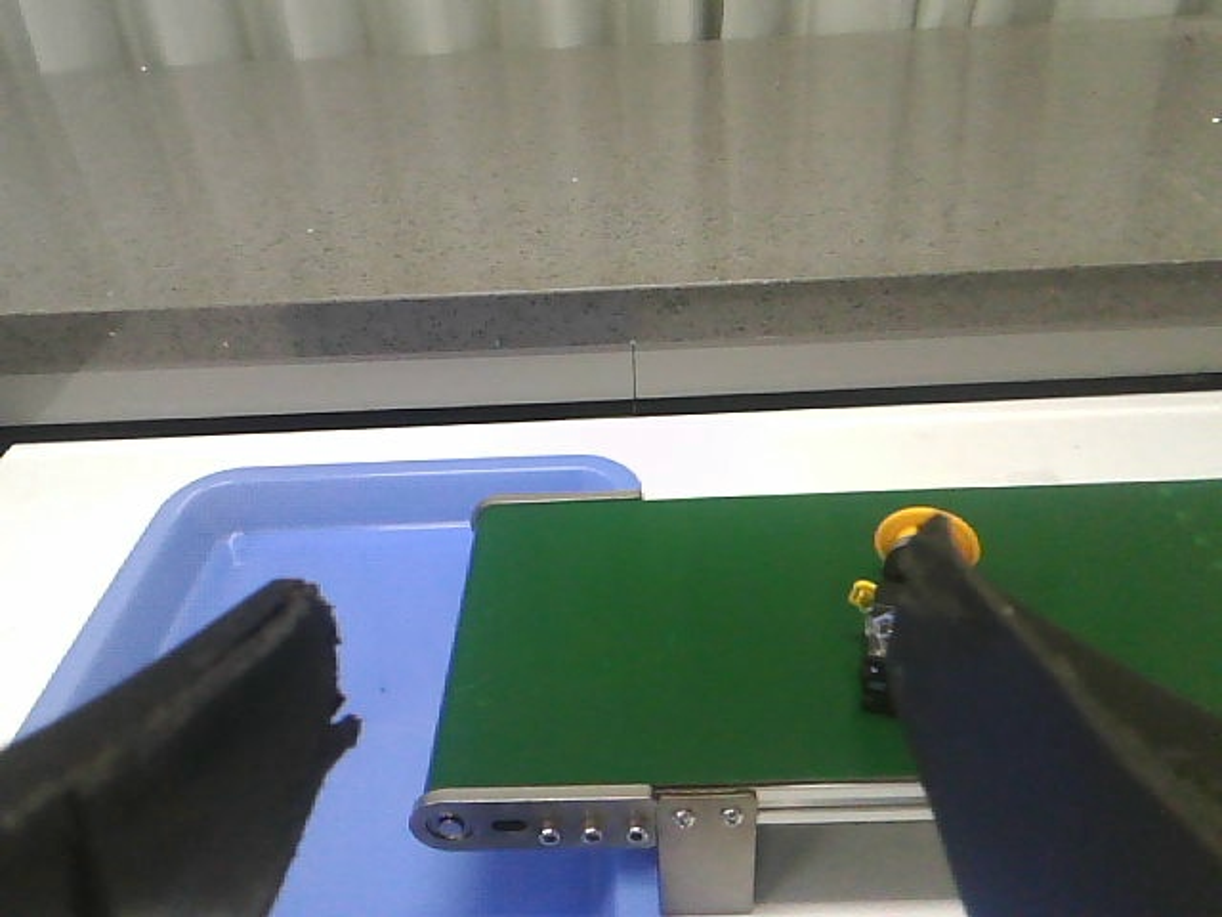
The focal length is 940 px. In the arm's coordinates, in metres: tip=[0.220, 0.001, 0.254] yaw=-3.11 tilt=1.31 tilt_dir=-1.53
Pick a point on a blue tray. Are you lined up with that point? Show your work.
Blue tray: at (289, 554)
Going straight down, the gripper lands: below the image
Error right in the image ~ -0.178 m
Error up in the image ~ 0.302 m
Image right, in the arm's axes = (cos(yaw), sin(yaw)) = (cos(-3.11), sin(-3.11)) = (-1.000, -0.032)
Image up, in the arm's axes = (-sin(yaw), cos(yaw)) = (0.032, -1.000)
Move = error right * image right + error up * image up = -0.178 * (-1.000, -0.032) + 0.302 * (0.032, -1.000) = (0.188, -0.296) m
New position = tip + move = (0.220, 0.001) + (0.188, -0.296) = (0.408, -0.295) m
Distance to move = sqrt(0.188**2 + (-0.296)**2) = 0.351 m
Lined up (within 0.02 m)? 0.351 >= 0.02, so no
